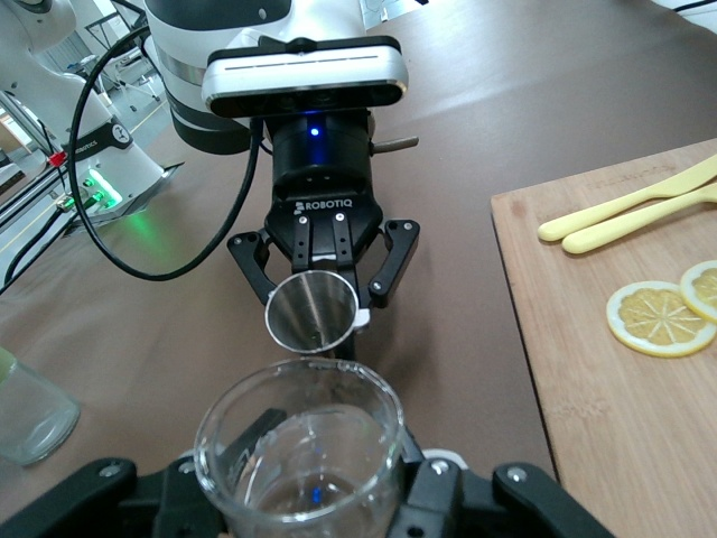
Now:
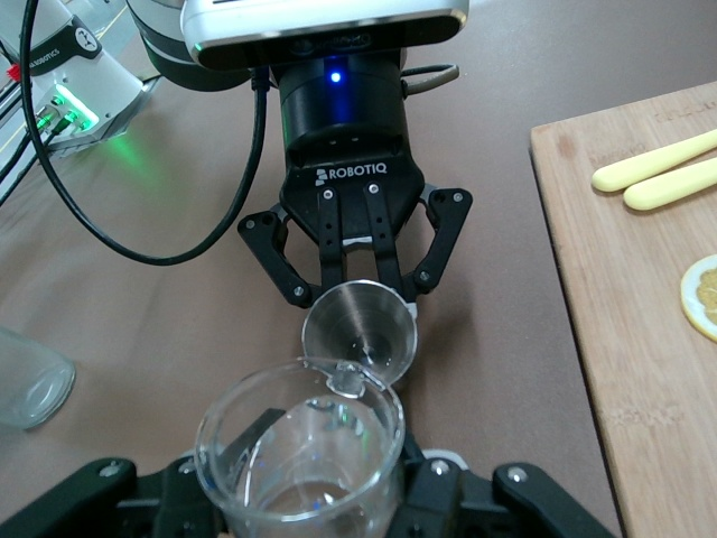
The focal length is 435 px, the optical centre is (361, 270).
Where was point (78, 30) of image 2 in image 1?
[115, 126]
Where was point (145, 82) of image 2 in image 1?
[166, 169]
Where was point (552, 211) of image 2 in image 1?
[507, 257]
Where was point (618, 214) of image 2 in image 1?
[559, 258]
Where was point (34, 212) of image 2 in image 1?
[53, 277]
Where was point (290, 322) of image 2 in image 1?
[283, 358]
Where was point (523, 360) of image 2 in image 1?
[484, 378]
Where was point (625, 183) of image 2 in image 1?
[563, 233]
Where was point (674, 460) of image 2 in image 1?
[603, 443]
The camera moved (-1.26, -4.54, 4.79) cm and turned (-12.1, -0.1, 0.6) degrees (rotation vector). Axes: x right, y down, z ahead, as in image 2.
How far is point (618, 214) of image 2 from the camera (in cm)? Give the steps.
In image 1: (559, 258)
Lens distortion: small
Without the rotation = (559, 258) rotated by (12.1, 0.1, -0.6) degrees = (565, 162)
Parallax in x = 565 - 618 = -53 px
Pixels from centre = 565 - 361 = 204 px
Depth = (focal length × move right - pixels from centre × move ahead) / parallax = (435 × (-1.26) - 204 × 4.79) / (-53) = (-548.1 - 977.16) / (-53) = -1525.26 / (-53) = 28.8 cm
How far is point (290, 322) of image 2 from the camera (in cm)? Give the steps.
In image 1: (283, 358)
Lens distortion: small
Without the rotation = (283, 358) rotated by (12.1, 0.1, -0.6) degrees = (286, 266)
Parallax in y = 266 - 322 = -56 px
Pixels from centre = 266 - 270 = -4 px
Depth = (focal length × move down - pixels from centre × move ahead) / parallax = (435 × (-4.54) - (-4) × 4.79) / (-56) = (-1974.9 - (-19.16)) / (-56) = -1955.74 / (-56) = 34.9 cm
